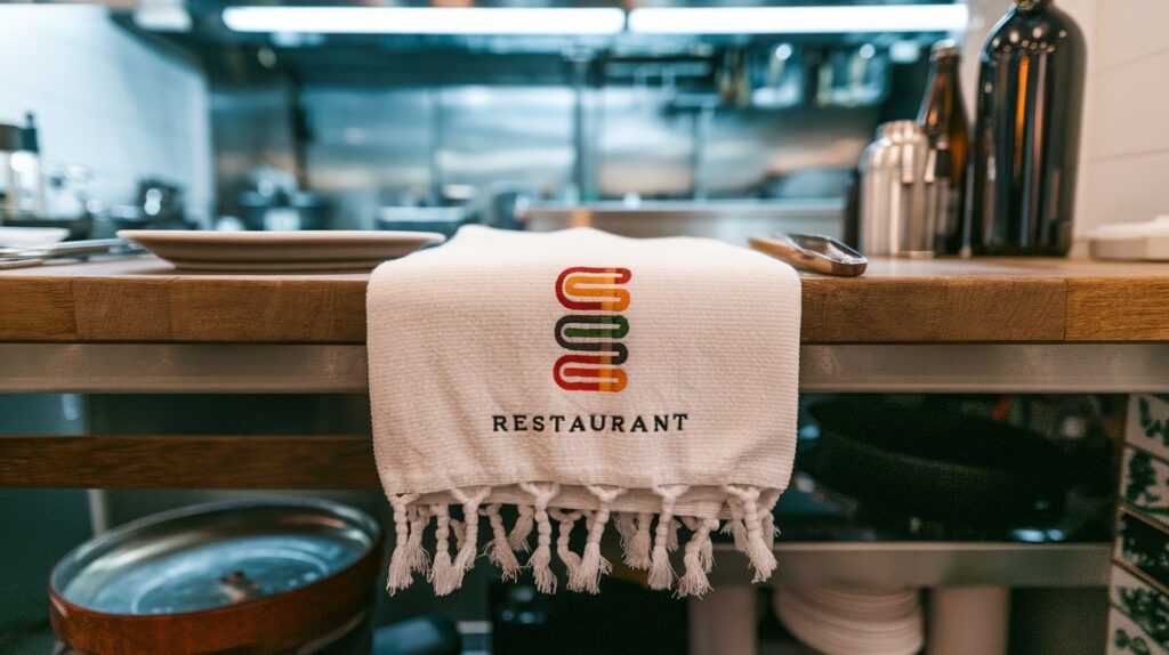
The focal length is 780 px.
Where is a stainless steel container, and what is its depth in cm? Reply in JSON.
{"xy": [223, 582], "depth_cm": 74.8}
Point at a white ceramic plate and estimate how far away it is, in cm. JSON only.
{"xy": [280, 249], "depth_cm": 63.3}
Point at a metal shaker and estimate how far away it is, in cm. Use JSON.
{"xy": [899, 192], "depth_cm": 90.3}
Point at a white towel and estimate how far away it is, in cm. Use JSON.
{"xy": [581, 398], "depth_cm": 57.0}
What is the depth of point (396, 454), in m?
0.57
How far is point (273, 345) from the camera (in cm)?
59.8
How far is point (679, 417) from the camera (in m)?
0.57
